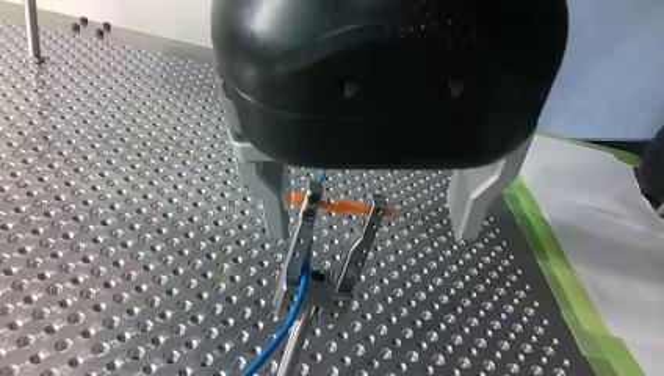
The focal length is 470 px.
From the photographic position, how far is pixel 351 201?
1.552ft

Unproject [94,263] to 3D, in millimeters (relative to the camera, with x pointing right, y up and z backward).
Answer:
(-167, -42, -328)

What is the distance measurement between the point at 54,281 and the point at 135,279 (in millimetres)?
48

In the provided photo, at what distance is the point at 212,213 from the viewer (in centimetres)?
40.3

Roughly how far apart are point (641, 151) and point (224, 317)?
2.749ft

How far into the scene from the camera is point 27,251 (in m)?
0.33

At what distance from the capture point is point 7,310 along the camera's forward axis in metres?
0.29

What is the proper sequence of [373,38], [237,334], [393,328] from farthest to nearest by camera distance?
1. [393,328]
2. [237,334]
3. [373,38]

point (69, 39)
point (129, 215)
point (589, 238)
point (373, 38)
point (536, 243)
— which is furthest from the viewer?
point (69, 39)

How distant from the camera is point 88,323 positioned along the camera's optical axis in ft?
0.95

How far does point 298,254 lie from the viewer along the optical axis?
0.18 meters

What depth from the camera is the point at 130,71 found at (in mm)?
570

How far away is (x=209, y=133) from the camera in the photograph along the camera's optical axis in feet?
1.65

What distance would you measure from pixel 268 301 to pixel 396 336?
9.7 cm

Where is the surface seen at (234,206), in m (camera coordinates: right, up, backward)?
(-0.092, -0.003, -0.423)

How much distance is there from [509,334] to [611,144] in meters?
0.63

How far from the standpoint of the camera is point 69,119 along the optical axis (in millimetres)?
457

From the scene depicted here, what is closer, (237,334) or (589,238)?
(237,334)

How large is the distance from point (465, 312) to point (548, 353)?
71mm

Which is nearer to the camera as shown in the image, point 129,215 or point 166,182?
point 129,215

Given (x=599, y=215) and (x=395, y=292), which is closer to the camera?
(x=395, y=292)

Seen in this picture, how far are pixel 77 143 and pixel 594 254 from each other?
0.54 m

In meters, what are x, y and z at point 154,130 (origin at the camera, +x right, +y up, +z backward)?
(-0.184, 0.072, -0.480)
